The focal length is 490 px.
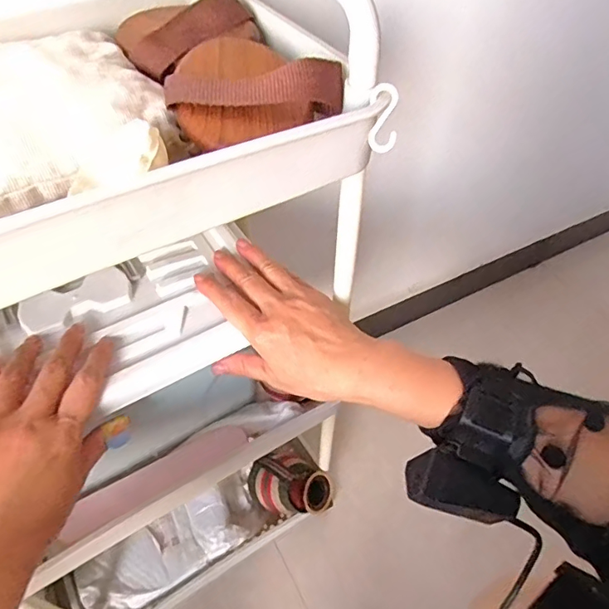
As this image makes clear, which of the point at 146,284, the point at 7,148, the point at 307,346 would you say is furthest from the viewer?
the point at 146,284

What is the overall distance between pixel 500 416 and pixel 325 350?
0.122 meters

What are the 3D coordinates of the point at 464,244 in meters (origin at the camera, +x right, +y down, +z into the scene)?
(0.286, -0.108, 0.876)

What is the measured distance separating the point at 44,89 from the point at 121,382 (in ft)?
0.618

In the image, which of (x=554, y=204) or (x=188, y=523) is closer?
(x=188, y=523)

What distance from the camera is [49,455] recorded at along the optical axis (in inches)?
11.48

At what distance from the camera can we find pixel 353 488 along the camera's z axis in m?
0.752

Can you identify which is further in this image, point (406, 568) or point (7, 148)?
point (406, 568)

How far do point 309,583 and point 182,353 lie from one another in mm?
486

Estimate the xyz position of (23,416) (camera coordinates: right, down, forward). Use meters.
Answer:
(-0.171, 0.068, 0.298)

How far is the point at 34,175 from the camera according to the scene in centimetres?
24.3

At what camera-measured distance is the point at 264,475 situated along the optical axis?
671mm

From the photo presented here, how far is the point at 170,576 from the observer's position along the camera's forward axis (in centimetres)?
61.9

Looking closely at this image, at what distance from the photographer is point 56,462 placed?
0.293 m

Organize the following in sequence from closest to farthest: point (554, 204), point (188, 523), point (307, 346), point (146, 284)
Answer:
point (307, 346), point (146, 284), point (188, 523), point (554, 204)

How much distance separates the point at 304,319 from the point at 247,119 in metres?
0.153

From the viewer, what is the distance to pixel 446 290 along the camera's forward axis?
0.919 meters

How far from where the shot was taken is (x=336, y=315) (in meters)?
0.363

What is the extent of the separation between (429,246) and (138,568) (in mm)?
664

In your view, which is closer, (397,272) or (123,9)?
(123,9)

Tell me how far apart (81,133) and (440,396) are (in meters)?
0.263

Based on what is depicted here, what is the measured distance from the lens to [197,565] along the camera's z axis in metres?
0.634

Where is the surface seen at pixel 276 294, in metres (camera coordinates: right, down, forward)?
(-0.021, -0.007, 0.372)
